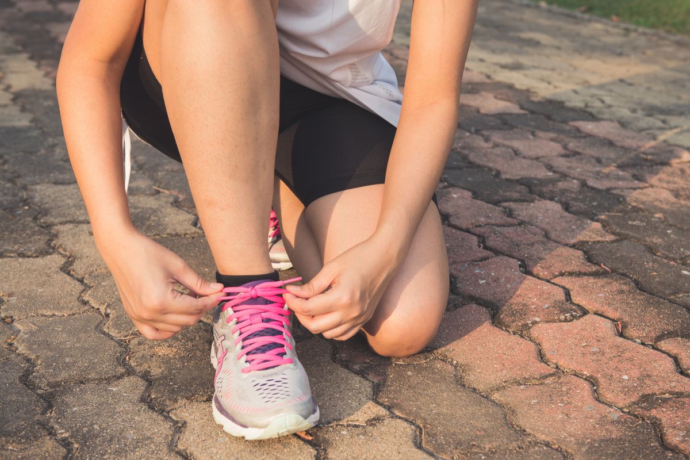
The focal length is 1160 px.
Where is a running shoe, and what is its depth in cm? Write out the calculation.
Position in the image: (258, 365)
Edge pixels: (245, 283), (269, 436)
Apparent size = √((269 - 245)² + (436 - 283)²) = 155 px
Real size ≈ 16.4 cm
Distance from the camera = focal length · real size / apparent size = 1160 · 16.4 / 155 = 122.7 cm
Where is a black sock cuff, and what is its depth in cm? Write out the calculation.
Position in the image: (244, 279)
Edge pixels: (216, 280), (279, 276)
Apparent size = √((279 - 216)² + (280 - 276)²) = 63 px
Real size ≈ 6.9 cm
Distance from the camera = focal length · real size / apparent size = 1160 · 6.9 / 63 = 127.0 cm
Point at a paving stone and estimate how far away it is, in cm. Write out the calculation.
Position in the image: (513, 293)
Edge pixels: (451, 268), (576, 317)
Apparent size = √((576 - 451)² + (317 - 268)²) = 134 px
Real size ≈ 17.7 cm
Distance from the camera = focal length · real size / apparent size = 1160 · 17.7 / 134 = 153.2 cm
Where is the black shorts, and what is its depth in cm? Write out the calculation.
Position in the image: (302, 137)
Edge pixels: (120, 92), (434, 200)
Apparent size = √((434 - 120)² + (200 - 92)²) = 332 px
Real size ≈ 41.2 cm
Distance from the camera = focal length · real size / apparent size = 1160 · 41.2 / 332 = 144.0 cm
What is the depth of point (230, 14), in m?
1.192
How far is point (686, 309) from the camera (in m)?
1.494
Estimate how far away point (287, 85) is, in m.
1.458
